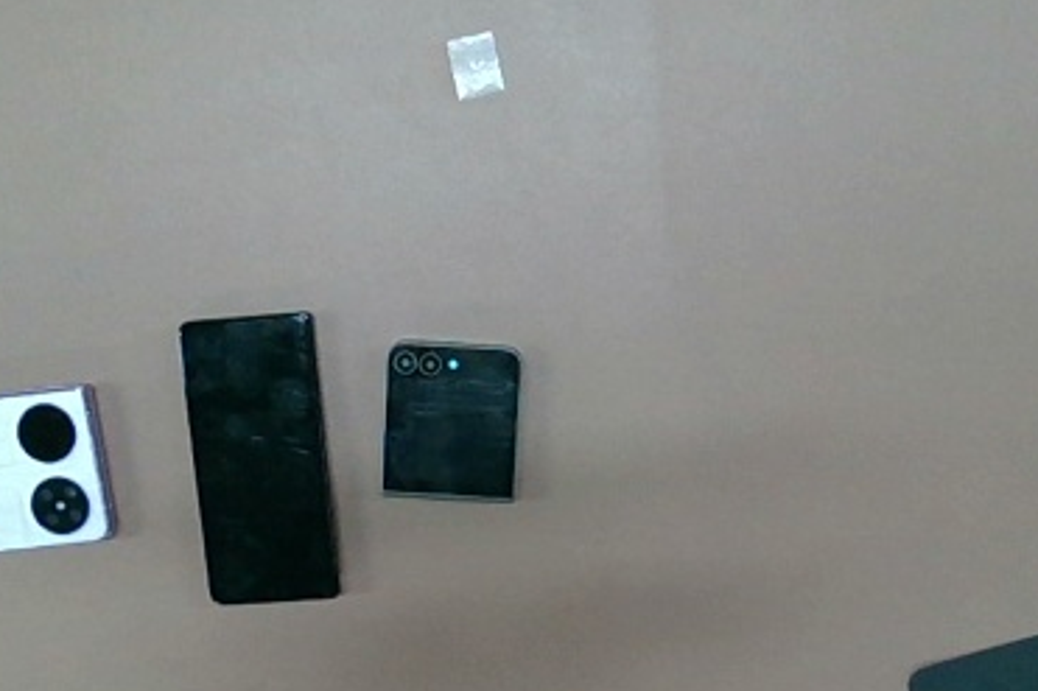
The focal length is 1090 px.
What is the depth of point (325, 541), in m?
0.59
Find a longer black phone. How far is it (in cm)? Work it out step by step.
Pixel: (250, 365)
Endpoints: (245, 318), (274, 599)
Apparent span = sqrt((274 - 245)**2 + (599 - 318)**2) = 282 px
Physical span ~ 15.4 cm
Distance from the camera = focal length * physical span / apparent span = 1090 * 15.4 / 282 = 59.5 cm
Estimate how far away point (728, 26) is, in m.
0.55
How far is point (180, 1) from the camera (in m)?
0.55
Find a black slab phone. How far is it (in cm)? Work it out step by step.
Pixel: (454, 393)
Endpoints: (448, 495), (454, 342)
Apparent span = sqrt((454 - 448)**2 + (495 - 342)**2) = 153 px
Physical span ~ 8.4 cm
Distance from the camera = focal length * physical span / apparent span = 1090 * 8.4 / 153 = 59.8 cm
